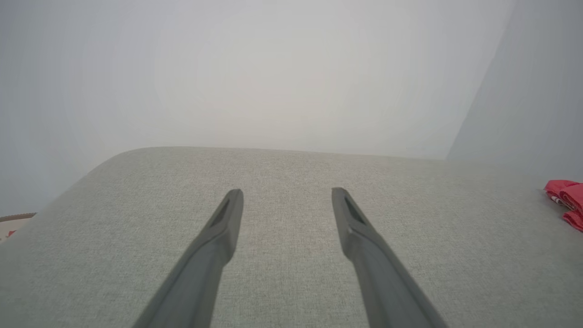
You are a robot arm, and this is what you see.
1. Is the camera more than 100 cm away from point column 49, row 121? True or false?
false
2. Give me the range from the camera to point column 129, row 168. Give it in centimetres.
approx. 41.0 cm
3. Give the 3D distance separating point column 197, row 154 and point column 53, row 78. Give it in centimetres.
approx. 50.0 cm
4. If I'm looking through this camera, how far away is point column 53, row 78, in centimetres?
approx. 57.1 cm
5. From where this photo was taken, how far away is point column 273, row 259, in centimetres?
approx. 24.6 cm
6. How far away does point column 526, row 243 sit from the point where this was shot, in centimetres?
approx. 29.7 cm
